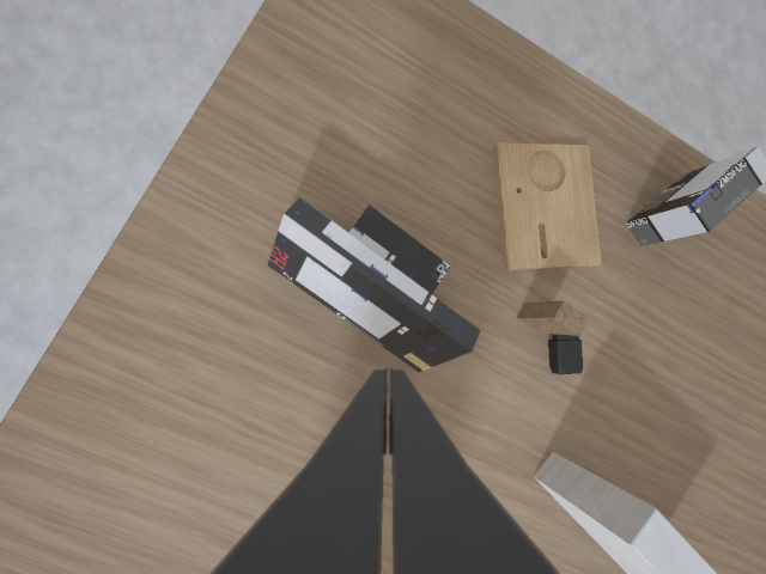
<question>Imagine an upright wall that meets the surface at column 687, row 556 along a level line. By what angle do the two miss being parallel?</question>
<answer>Approximately 90°.</answer>
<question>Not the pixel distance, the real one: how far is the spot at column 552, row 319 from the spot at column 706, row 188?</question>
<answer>Approximately 7.7in.</answer>
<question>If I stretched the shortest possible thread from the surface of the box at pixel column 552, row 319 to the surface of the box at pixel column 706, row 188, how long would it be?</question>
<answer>Approximately 5.5in.</answer>
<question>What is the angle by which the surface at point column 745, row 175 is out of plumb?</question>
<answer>Approximately 90°.</answer>
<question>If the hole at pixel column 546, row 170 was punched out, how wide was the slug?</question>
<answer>Approximately 1.7in.</answer>
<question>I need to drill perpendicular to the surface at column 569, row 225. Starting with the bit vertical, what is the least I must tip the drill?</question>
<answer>Approximately 0°.</answer>
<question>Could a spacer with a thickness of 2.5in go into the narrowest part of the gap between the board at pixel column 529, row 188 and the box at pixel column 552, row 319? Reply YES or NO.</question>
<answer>NO.</answer>
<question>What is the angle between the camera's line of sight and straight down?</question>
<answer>Approximately 12°.</answer>
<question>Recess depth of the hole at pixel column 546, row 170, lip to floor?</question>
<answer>Approximately 0.3in.</answer>
